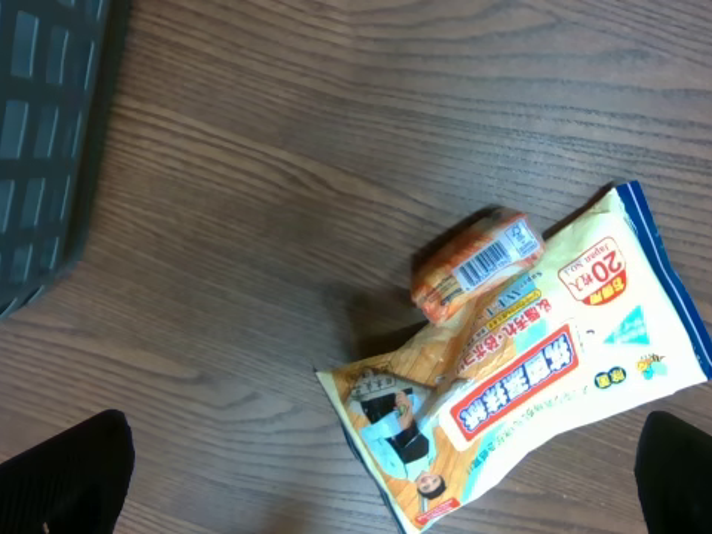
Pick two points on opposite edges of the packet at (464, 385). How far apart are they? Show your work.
Real size ≈ 21.9 cm
Opposite edges: (349, 443), (678, 279)
Apparent size = sqrt((678 - 349)^2 + (443 - 279)^2) = 368 px
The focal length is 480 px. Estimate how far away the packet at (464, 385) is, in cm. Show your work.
Depth = focal length * real size / apparent size = 480 * 21.9 / 368 = 28.6 cm
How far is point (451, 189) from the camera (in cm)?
29.9
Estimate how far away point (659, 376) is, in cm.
29.9
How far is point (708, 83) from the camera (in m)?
0.28
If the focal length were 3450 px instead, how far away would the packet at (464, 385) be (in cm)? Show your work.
Depth = focal length * real size / apparent size = 3450 * 21.9 / 368 = 205.3 cm
